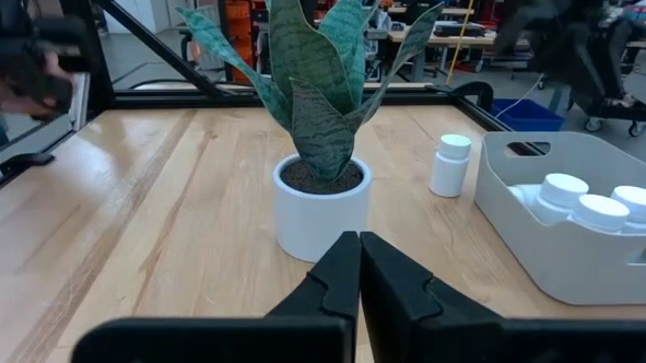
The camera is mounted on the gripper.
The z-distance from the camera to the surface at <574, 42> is 0.362 m.
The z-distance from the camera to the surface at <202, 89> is 0.713 m.
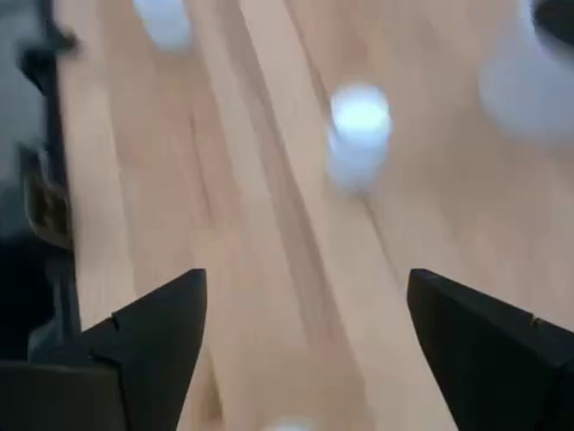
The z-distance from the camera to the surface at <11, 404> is 0.036 m.
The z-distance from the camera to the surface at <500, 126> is 0.314 m.
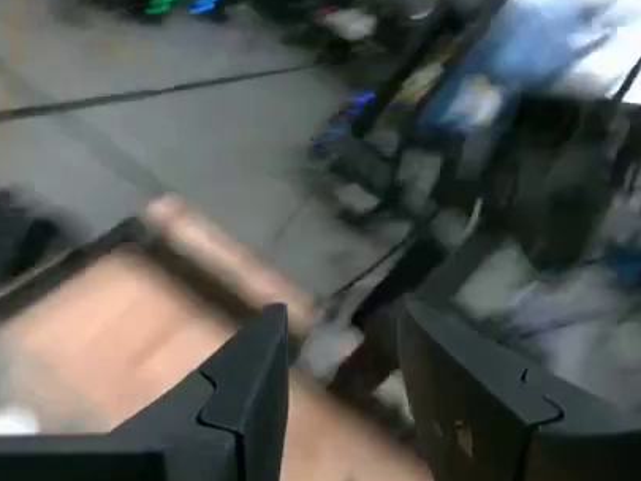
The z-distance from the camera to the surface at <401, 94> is 1.207 m.
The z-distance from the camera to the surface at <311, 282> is 2.788 m.
